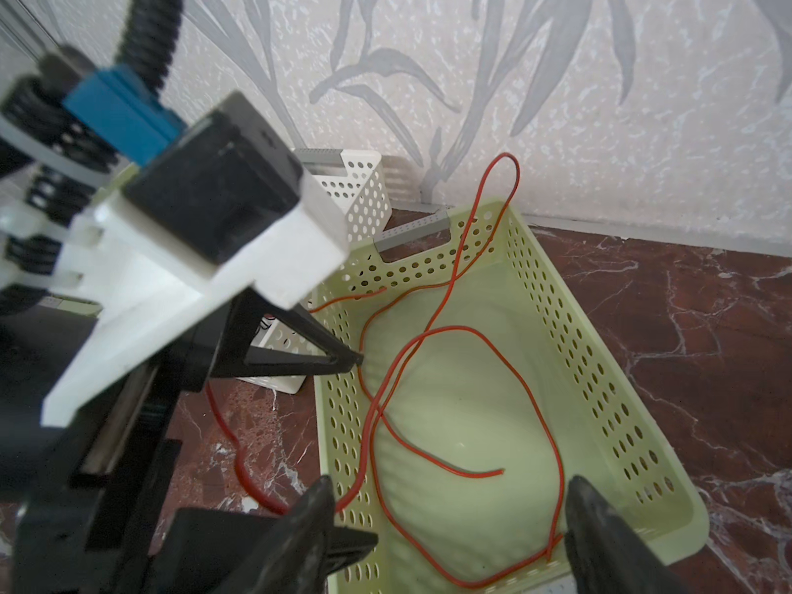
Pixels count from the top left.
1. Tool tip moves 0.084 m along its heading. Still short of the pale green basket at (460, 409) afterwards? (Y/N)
Y
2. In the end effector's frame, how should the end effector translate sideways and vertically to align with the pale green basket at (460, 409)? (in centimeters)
1.6 cm right / 13.8 cm down
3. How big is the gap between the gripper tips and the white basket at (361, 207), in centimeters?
35.9 cm
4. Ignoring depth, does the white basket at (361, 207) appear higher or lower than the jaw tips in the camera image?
higher
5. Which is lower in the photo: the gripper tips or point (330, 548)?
point (330, 548)
